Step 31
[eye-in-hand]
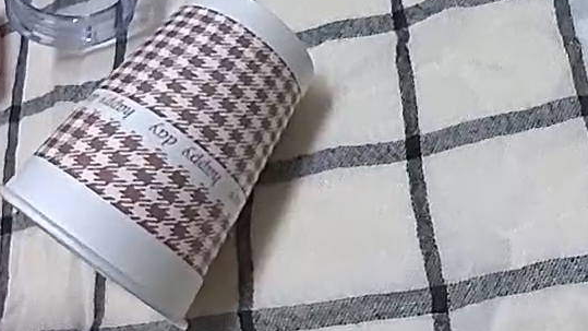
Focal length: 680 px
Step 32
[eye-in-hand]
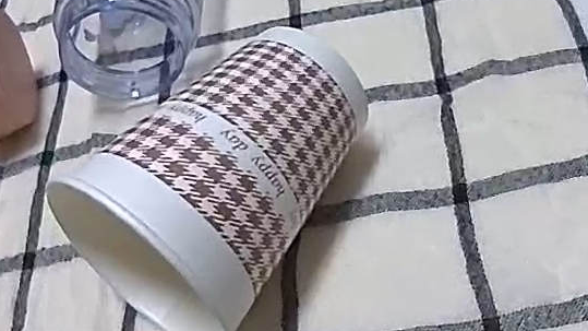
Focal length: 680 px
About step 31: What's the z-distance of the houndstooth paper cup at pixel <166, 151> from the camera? I'd estimate 18.1 cm.
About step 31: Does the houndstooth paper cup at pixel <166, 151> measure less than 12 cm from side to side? Yes
